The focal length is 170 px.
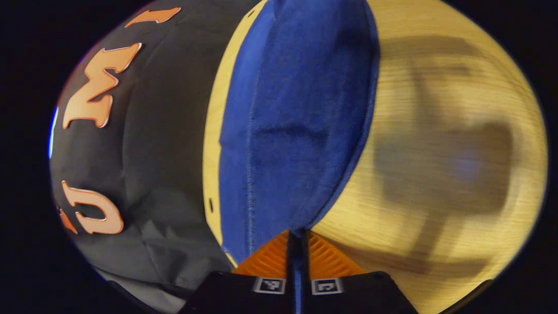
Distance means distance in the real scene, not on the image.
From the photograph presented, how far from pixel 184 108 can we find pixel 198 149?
0.617 ft

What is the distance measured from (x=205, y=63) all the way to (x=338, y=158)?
28.13 inches

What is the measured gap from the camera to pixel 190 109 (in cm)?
55.2

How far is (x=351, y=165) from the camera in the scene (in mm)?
108

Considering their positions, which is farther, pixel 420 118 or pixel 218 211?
pixel 218 211

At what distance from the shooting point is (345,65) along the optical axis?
0.340 feet

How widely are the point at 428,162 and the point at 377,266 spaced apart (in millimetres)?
92

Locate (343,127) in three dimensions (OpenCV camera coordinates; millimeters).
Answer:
(46, -24, 111)

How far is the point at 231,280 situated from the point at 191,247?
28.33 inches

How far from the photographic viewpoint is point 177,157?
0.541 metres

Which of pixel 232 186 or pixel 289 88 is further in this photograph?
pixel 232 186

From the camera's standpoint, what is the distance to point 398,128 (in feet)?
0.262

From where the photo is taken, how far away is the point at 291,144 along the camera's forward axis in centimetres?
15.2

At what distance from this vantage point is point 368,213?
0.095 metres

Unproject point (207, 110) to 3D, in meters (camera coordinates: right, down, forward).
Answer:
(-0.280, -0.204, 0.585)

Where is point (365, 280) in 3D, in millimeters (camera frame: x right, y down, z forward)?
(40, 70, 52)

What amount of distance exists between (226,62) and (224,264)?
38.56 inches

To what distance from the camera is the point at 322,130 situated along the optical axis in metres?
0.125

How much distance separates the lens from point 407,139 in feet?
0.246

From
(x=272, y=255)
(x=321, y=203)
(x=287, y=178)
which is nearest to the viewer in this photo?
(x=272, y=255)

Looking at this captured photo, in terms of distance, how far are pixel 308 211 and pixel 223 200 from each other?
252mm

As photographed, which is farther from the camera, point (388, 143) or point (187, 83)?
point (187, 83)

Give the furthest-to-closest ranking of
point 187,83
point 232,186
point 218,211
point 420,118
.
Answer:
1. point 187,83
2. point 218,211
3. point 232,186
4. point 420,118
